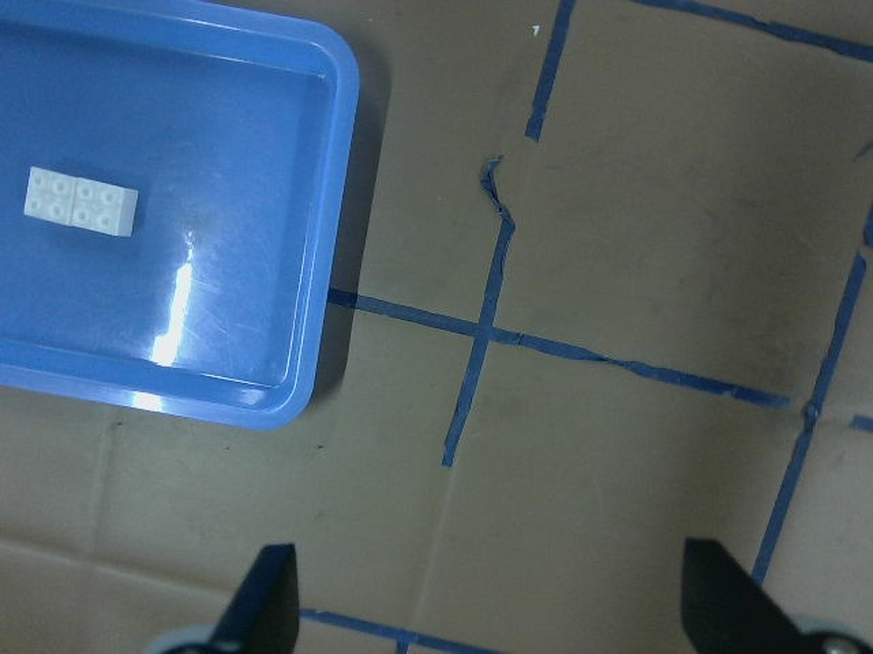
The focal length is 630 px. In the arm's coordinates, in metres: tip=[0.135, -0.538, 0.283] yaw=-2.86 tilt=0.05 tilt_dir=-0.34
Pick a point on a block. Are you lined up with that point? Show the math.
Block: pixel (49, 190)
Going straight down, the gripper lands at: (473, 382)
Gap right in the picture ~ -0.278 m
Gap up in the picture ~ 0.137 m
Picture right, in the arm's axes = (cos(yaw), sin(yaw)) = (cos(-2.86), sin(-2.86)) = (-0.961, -0.278)
Picture up, in the arm's axes = (-sin(yaw), cos(yaw)) = (0.278, -0.961)
Move = gap right * picture right + gap up * picture up = -0.278 * (-0.961, -0.278) + 0.137 * (0.278, -0.961) = (0.305, -0.054) m
Goal = tip + move = (0.135, -0.538) + (0.305, -0.054) = (0.440, -0.592) m
Distance to move = sqrt(0.305**2 + (-0.054)**2) = 0.310 m
Lined up (within 0.02 m)? 0.310 >= 0.02, so no
